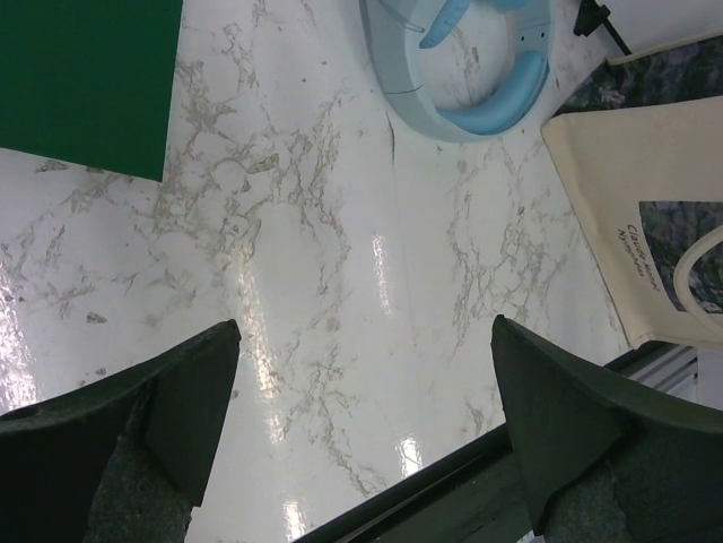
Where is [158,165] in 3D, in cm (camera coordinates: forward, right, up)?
(27.3, -13.0, 6.6)

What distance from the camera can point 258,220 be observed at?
0.318 metres

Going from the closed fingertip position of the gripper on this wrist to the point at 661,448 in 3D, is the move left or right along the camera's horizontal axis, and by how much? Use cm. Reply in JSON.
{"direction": "right", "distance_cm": 4.1}

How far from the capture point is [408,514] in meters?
0.422

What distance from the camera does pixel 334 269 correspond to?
13.99 inches

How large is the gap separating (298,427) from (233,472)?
57 mm

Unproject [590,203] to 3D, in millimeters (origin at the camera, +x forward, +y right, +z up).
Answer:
(501, 254, 80)

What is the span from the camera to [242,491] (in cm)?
32.9

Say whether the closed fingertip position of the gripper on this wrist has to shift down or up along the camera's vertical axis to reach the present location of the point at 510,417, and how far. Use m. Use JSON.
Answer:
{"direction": "down", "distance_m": 0.024}

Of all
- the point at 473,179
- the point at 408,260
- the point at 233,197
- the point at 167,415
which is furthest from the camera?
the point at 473,179

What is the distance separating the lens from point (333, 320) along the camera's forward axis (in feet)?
1.177

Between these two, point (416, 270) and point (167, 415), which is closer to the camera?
point (167, 415)

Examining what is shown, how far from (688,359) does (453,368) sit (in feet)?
1.772

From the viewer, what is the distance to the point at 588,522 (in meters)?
0.082

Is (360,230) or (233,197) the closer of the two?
(233,197)

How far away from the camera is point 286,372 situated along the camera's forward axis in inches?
13.40

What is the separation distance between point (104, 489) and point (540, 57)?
1.492ft

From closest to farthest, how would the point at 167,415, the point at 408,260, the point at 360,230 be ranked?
the point at 167,415 → the point at 360,230 → the point at 408,260

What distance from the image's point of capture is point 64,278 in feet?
0.847

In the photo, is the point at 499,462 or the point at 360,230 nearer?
the point at 360,230

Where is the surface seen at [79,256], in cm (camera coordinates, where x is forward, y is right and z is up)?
(26.1, -17.1, 1.0)

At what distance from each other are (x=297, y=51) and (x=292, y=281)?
0.554 ft

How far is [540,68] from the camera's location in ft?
1.325

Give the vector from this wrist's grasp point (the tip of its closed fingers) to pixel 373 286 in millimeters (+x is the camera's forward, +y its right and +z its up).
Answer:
(228, 7, 7)

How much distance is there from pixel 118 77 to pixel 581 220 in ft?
1.591

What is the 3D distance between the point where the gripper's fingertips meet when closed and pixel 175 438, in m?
0.067

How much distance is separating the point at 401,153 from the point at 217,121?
0.507 feet
